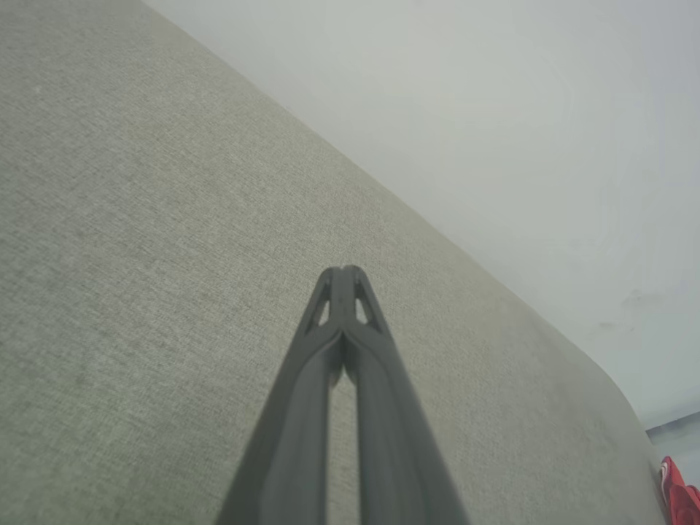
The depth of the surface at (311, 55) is 22 inches.
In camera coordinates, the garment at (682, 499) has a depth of 16 inches.
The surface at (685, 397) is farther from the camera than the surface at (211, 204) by 27 inches.
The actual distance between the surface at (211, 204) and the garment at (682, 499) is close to 24 inches.
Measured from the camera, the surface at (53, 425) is 5 inches away.
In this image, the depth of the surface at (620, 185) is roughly 24 inches.
